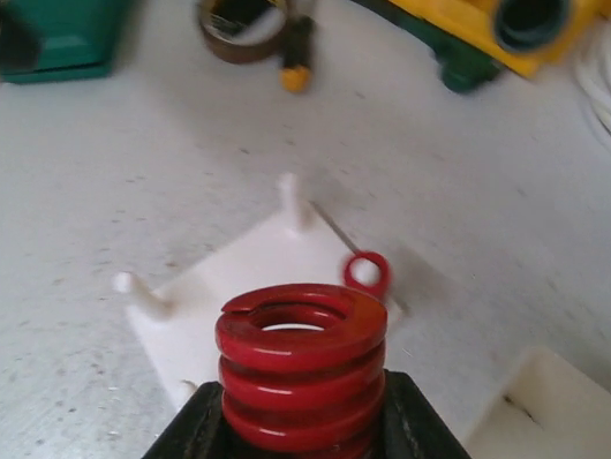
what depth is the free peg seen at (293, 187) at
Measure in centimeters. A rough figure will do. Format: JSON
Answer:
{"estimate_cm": 30}
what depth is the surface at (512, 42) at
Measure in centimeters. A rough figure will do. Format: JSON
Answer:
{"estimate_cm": 37}
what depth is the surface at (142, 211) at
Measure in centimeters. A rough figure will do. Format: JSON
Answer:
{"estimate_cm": 38}
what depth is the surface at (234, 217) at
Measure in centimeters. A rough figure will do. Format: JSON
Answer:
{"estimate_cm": 37}
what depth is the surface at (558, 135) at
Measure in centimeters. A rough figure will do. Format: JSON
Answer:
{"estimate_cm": 39}
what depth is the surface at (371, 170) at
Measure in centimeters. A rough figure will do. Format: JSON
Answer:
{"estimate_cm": 38}
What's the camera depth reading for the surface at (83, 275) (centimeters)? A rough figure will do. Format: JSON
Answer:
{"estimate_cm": 35}
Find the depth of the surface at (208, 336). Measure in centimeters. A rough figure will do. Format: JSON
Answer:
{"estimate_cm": 30}
